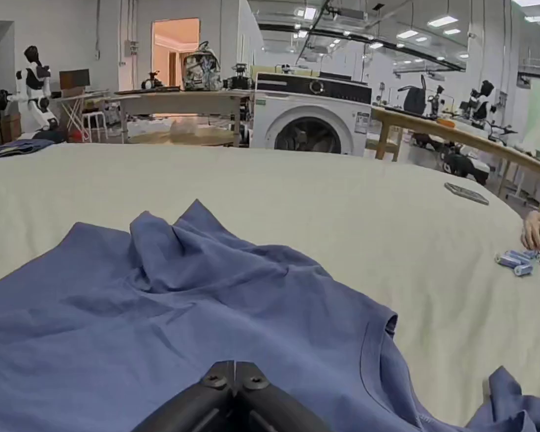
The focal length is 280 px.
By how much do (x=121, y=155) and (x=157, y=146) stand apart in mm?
148

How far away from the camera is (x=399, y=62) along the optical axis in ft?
22.324

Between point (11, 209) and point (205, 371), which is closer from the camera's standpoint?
point (205, 371)

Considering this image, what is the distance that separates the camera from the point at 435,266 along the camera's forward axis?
0.373 meters

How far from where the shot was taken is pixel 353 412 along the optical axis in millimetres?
170

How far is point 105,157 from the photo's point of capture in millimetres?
742

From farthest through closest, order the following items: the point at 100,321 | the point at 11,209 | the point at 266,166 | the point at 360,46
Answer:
the point at 360,46 → the point at 266,166 → the point at 11,209 → the point at 100,321

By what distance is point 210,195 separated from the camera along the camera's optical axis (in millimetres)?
520

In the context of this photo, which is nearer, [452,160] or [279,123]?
[279,123]

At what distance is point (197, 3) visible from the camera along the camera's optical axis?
16.006 ft

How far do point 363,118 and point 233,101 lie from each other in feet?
2.294

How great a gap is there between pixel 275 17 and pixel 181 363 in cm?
887.0

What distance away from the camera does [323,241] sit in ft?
1.336

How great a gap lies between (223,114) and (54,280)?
1.456m

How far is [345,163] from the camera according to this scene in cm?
83.1

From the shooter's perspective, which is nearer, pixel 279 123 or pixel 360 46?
pixel 279 123

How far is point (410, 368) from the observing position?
0.718 ft

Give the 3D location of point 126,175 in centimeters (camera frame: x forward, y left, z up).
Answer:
(59.6, 33.3, 10.2)

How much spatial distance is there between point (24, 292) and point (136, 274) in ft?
0.478

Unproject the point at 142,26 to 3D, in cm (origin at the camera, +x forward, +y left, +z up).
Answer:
(501.5, 270.2, 442.1)

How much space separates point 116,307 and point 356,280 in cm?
27.9

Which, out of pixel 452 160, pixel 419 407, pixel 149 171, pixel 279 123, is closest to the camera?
pixel 419 407

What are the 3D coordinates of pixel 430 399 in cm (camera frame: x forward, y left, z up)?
(18.7, -14.9, -15.6)
